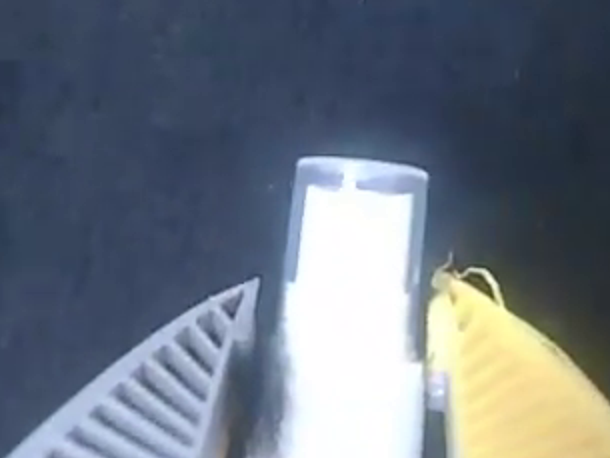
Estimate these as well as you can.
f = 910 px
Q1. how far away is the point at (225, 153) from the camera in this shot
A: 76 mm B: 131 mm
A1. B

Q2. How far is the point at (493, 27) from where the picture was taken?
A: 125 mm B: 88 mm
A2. A

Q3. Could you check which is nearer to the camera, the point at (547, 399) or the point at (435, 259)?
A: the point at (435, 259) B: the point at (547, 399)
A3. B

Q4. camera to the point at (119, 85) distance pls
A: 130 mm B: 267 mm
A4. A

